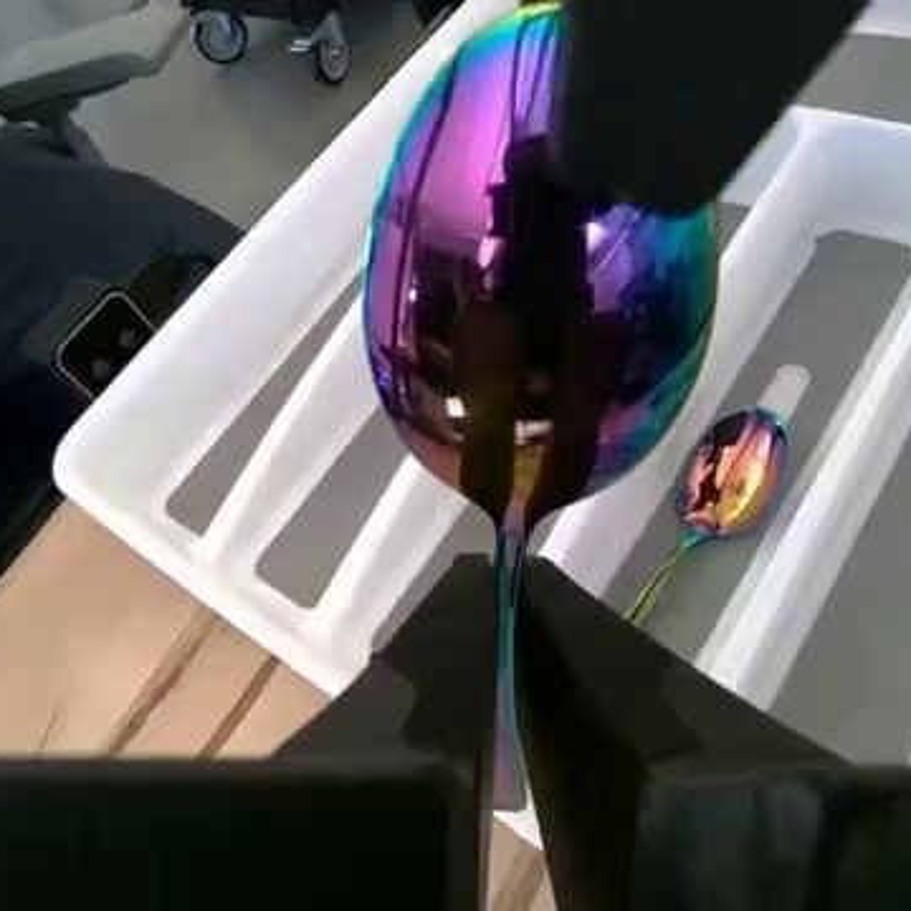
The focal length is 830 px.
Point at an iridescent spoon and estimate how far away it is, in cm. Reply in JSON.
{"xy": [537, 287], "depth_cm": 8.5}
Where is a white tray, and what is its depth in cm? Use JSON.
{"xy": [892, 631], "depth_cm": 23.3}
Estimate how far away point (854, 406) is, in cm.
27.2
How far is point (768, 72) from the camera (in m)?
0.061
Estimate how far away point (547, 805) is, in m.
0.085
